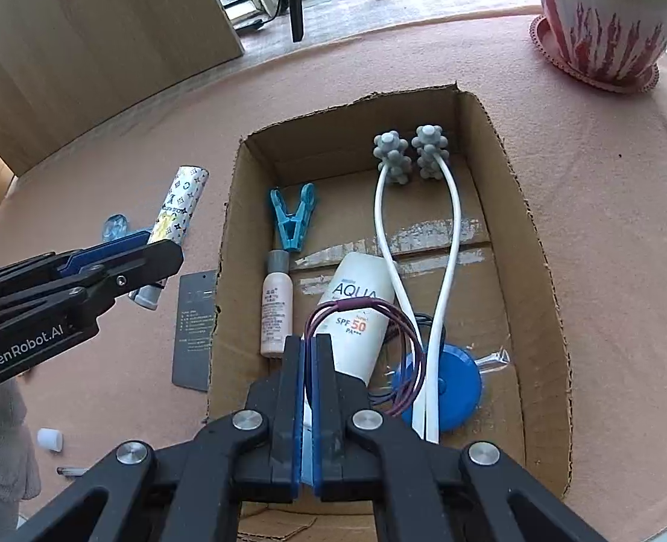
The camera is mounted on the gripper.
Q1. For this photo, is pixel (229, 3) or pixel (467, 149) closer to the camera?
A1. pixel (467, 149)

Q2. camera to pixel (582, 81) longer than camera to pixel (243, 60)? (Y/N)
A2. N

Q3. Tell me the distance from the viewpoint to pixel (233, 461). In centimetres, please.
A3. 6.8

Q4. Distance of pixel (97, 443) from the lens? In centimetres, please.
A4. 25.1

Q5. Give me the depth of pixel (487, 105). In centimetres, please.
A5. 28.2

